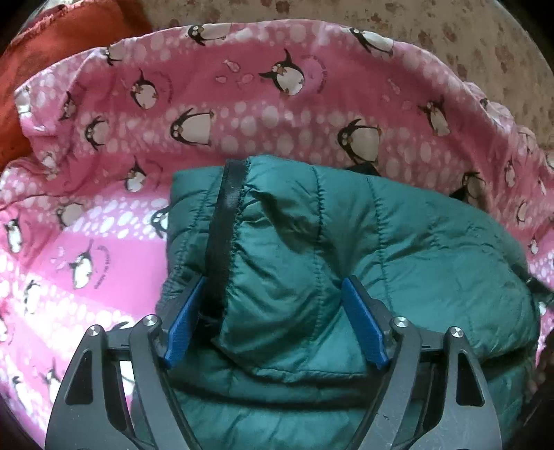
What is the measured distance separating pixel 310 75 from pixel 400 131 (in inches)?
4.68

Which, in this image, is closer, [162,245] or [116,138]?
[162,245]

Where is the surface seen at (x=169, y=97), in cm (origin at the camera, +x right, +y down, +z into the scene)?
(-12.8, -15.8, 20.4)

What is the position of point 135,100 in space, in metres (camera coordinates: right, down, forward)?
(-0.184, -0.168, 0.202)

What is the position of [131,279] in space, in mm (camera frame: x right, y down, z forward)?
(-123, 45, 151)

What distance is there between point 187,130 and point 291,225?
18.6 cm

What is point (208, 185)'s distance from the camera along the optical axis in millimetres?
146

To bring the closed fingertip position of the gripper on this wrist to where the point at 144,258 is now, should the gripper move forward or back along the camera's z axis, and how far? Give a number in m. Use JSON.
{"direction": "forward", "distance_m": 0.036}

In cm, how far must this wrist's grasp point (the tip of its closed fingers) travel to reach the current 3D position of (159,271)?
10.0

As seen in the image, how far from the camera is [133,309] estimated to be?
13.3cm

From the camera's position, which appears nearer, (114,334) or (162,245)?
(114,334)

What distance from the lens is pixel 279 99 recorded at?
20.1cm

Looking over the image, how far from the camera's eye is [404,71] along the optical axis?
0.499 ft

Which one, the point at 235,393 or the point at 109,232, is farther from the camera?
the point at 109,232

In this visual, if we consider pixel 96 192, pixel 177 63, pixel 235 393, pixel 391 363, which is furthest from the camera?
pixel 96 192

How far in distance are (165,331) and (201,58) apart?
0.260 meters

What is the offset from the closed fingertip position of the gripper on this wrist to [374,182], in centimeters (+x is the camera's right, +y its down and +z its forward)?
(7.1, -6.6, 0.7)

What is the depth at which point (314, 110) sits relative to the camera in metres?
0.202

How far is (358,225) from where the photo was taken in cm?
11.8

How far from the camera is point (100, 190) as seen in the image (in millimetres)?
225

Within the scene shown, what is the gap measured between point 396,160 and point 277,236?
19.9cm

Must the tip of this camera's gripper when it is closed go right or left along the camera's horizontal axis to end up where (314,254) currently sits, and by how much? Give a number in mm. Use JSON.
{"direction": "right", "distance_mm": 21}

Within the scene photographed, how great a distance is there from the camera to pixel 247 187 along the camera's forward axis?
10.5 centimetres

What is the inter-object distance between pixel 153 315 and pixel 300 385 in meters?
0.073

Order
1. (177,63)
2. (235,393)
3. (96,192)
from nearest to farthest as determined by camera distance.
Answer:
(235,393), (177,63), (96,192)

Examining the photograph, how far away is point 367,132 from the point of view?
0.205m

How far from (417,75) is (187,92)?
0.263 meters
